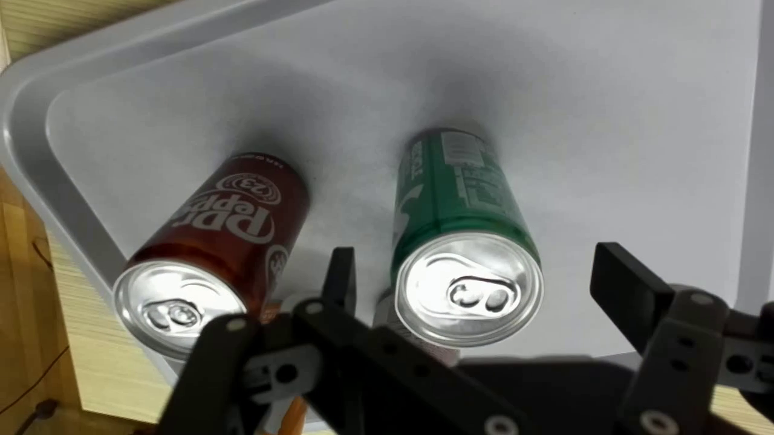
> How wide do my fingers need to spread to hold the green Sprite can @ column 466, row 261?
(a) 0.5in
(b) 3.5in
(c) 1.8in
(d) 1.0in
c
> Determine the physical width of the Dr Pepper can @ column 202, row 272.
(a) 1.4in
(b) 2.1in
b
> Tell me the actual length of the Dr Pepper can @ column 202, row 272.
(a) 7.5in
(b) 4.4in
b
